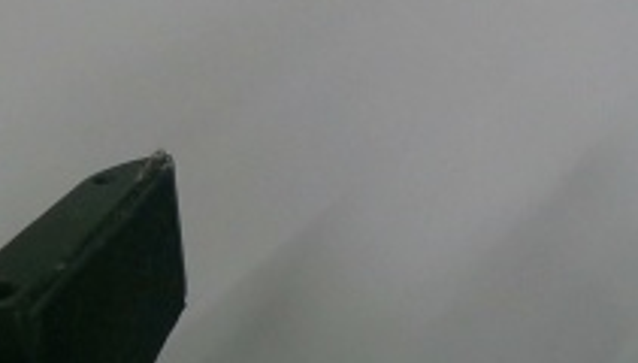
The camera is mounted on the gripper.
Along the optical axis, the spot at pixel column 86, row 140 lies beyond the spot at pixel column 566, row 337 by 3 cm.
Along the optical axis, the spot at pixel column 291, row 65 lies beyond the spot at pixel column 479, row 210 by 2 cm.
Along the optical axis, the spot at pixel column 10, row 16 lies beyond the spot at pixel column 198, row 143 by 2 cm.
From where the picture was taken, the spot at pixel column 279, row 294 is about 12 cm away.
